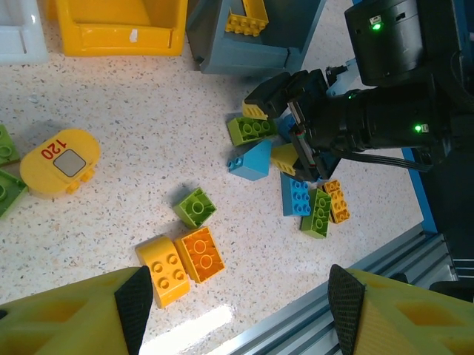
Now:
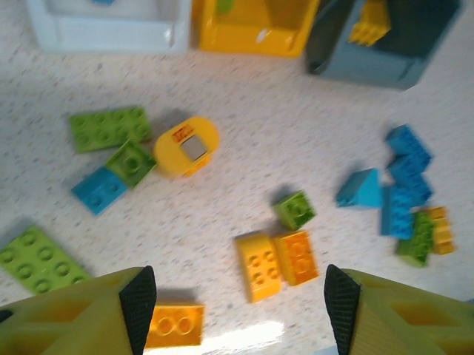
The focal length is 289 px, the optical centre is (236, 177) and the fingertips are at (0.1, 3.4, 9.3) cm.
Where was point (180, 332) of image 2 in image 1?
out of view
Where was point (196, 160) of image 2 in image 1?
[75, 175]
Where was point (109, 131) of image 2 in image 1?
out of view
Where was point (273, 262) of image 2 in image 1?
[177, 264]
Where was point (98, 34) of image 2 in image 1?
out of view
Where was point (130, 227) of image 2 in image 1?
[8, 259]
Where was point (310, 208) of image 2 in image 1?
[211, 202]
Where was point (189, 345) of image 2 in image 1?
out of view
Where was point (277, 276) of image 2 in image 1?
[184, 276]
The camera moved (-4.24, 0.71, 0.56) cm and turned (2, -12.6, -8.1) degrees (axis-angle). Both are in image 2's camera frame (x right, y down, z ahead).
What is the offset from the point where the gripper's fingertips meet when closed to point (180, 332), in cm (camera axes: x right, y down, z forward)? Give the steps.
Same point in image 1: out of view, so can't triangulate
Estimated depth ≈ 23.0 cm
Right of the camera ≈ -4.5 cm
Down from the camera ≈ 12.5 cm
Offset = (right, down, depth) − fingertips = (-4.5, 12.5, 23.0) − (0.1, 3.4, 9.3) = (-4.6, 9.1, 13.7) cm
Is that point where the fingertips would close? no
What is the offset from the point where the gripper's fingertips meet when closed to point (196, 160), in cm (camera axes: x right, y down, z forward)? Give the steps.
Same point in image 1: (75, 175)
Lens distortion: small
Without the rotation = (75, 175) rotated by (-2, 12.6, 8.1) degrees = (151, 168)
Shift in x = 151 − 196 = -45 px
Pixels from centre = 151 − 236 = -85 px
Depth = (focal length × move right − pixels from centre × move ahead) / shift = (289 × (-4.24) − (-85) × 0.56) / (-45) = (-1225.36 − (-47.6)) / (-45) = -1177.76 / (-45) = 26.2 cm
Right of the camera = (x − centre x) × depth / focal length = (196 − 236) × 26.2 / 289 = -3.6 cm
Down from the camera = (y − centre y) × depth / focal length = (160 − 177) × 26.2 / 289 = -1.5 cm
Offset = (right, down, depth) − fingertips = (-3.6, -1.5, 26.2) − (0.1, 3.4, 9.3) = (-3.7, -4.9, 16.9) cm
Is that point where the fingertips would close? no
